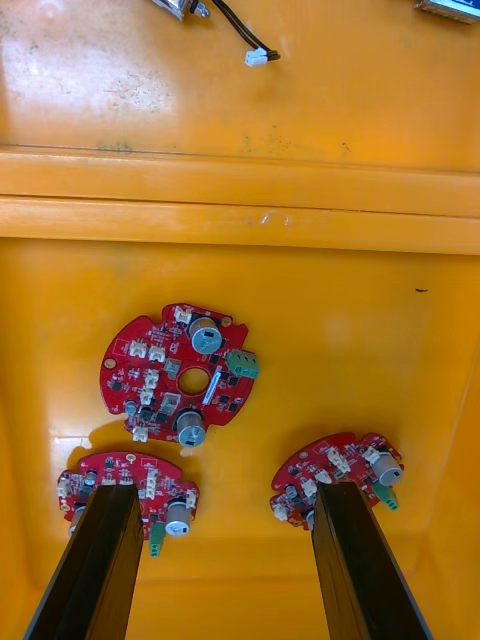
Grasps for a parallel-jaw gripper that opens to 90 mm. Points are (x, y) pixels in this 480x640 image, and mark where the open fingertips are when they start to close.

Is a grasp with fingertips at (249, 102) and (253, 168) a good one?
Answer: No

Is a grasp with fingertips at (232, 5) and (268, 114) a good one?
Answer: Yes

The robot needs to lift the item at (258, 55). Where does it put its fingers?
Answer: [[258, 26], [264, 91]]

